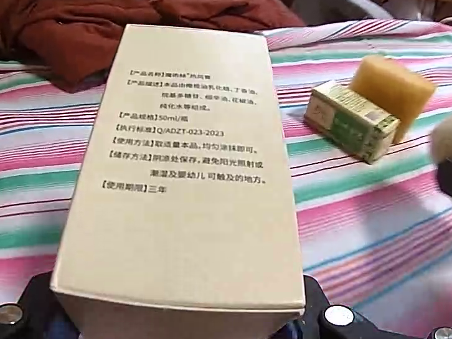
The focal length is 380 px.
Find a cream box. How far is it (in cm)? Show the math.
Location: (179, 178)
Endpoints: (75, 184), (294, 203)
Size in pixels = sqrt((294 - 75)^2 + (203 - 184)^2) = 220 px
Actual size: about 5.1 cm
Distance from the camera = focal length * actual size / size in pixels = 380 * 5.1 / 220 = 8.8 cm
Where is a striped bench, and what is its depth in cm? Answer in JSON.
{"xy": [392, 234], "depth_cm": 20.3}
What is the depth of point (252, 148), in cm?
9.4
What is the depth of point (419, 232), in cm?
20.4
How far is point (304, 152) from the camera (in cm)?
26.9
